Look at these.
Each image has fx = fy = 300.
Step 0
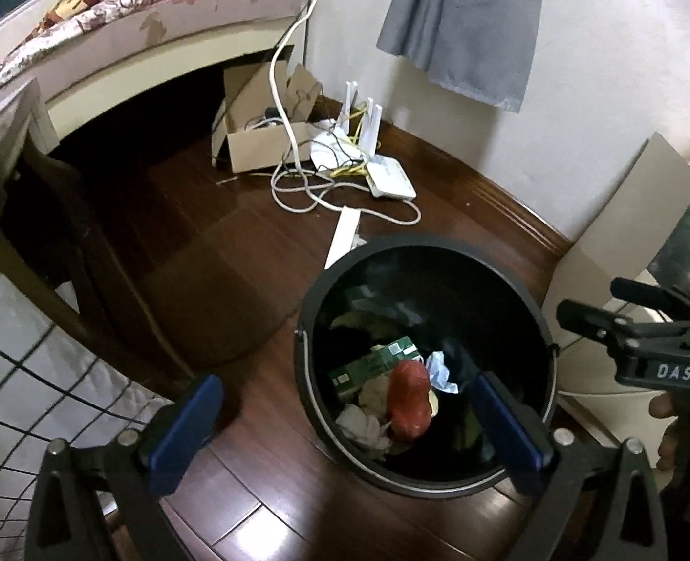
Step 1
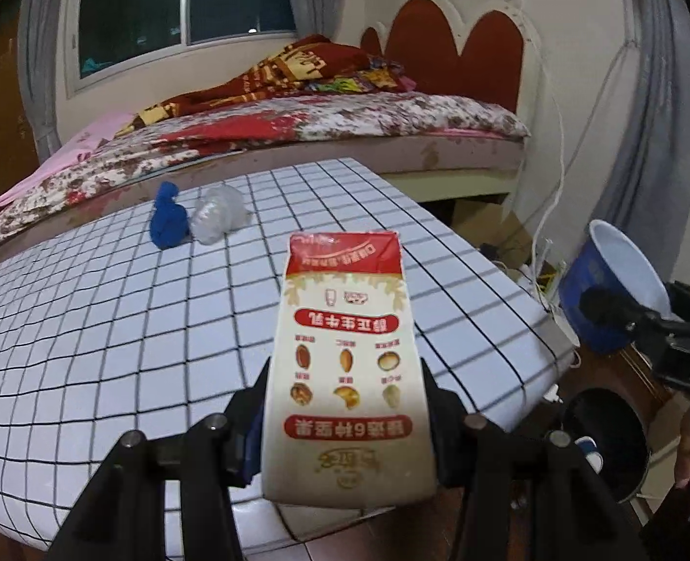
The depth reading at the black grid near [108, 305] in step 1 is 9.9 inches.
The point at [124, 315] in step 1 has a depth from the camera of 9.5 inches.
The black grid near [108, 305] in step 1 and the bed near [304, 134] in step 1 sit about 19.4 inches from each other.
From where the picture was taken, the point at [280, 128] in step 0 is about 24.7 inches away.
